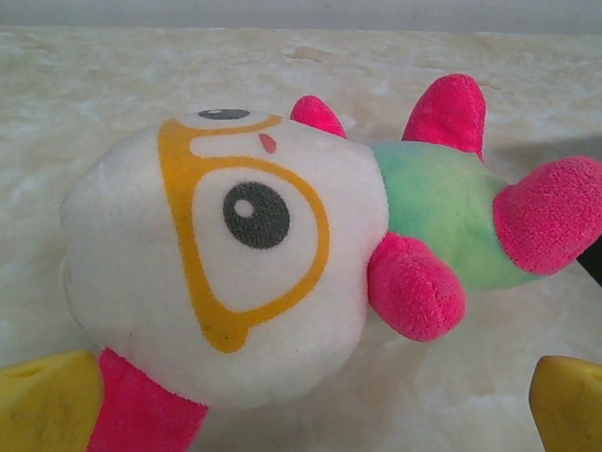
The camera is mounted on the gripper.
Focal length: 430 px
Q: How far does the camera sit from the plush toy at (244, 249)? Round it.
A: Roughly 0.12m.
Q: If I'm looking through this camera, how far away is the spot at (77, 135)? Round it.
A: Roughly 0.27m.
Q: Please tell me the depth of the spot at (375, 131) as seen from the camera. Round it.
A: Roughly 0.30m.
